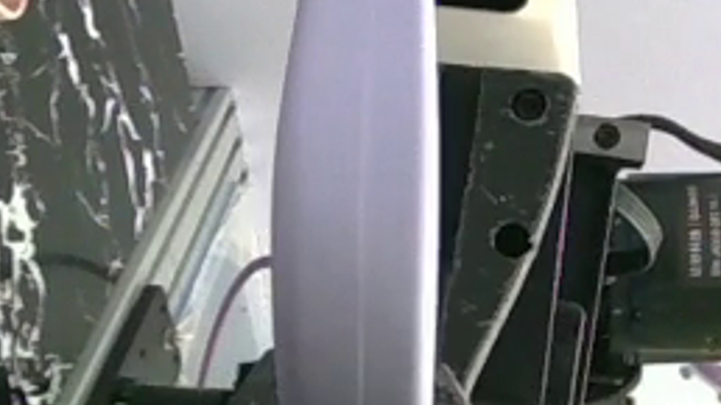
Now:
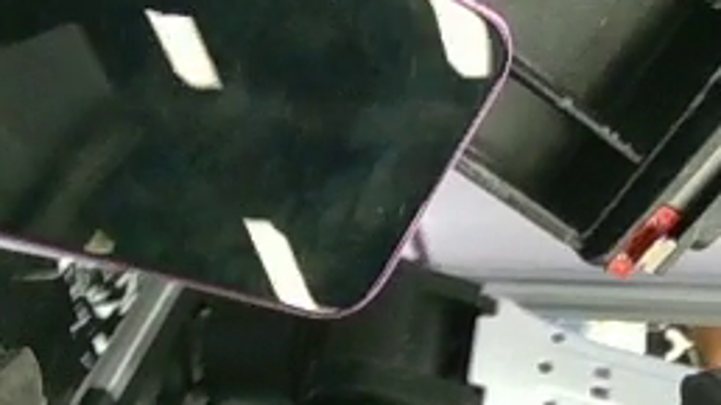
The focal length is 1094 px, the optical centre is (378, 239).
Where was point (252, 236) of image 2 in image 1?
moved
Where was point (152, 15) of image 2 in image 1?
moved
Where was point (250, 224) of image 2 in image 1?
moved
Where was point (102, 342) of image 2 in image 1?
out of view
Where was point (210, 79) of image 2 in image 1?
moved
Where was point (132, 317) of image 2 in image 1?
out of view
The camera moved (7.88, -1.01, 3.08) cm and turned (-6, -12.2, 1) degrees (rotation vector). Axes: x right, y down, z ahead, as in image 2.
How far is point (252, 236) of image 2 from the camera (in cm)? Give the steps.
Match in image 1: it moved, so can't triangulate
Depth ≈ 19.8 cm
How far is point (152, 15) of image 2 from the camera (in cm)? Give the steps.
Match in image 1: it moved, so can't triangulate
Depth ≈ 16.6 cm
